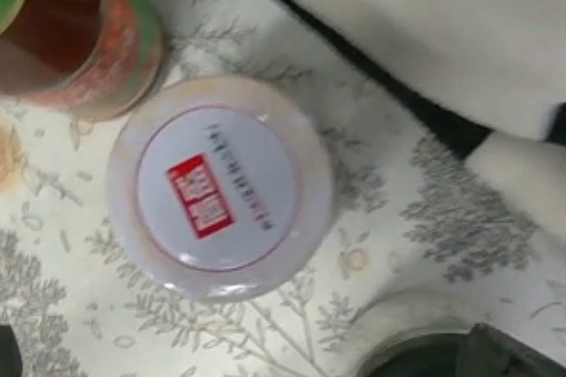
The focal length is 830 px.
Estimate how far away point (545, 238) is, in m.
0.300
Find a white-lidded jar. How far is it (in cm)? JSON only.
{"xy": [222, 181], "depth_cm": 21.8}
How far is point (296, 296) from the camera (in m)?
0.313
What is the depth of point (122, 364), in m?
0.323
